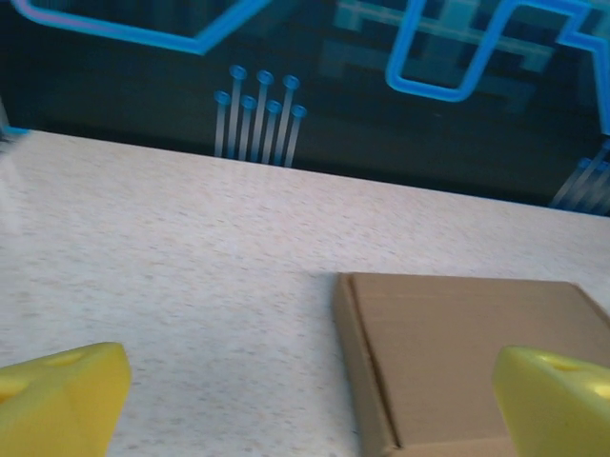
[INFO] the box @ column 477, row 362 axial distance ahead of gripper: 16 cm
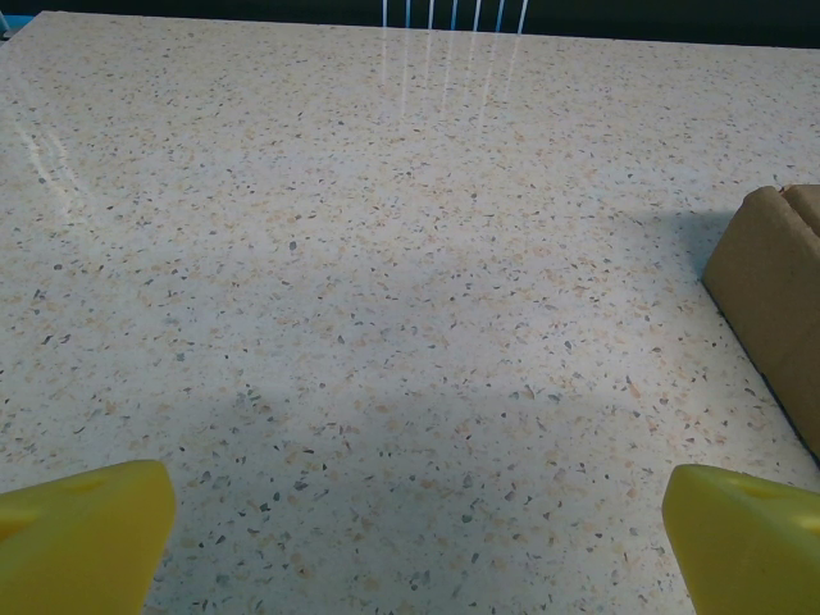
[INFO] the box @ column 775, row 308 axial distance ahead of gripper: 10 cm
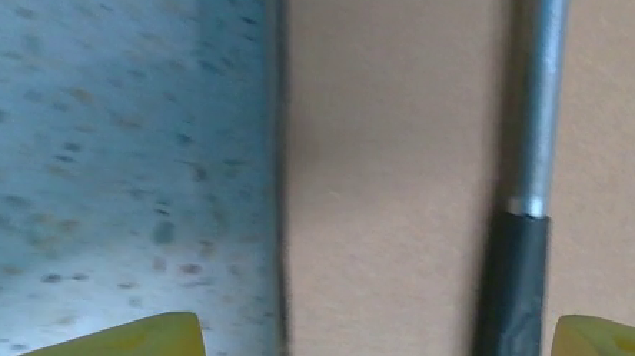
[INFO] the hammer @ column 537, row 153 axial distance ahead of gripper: 6 cm
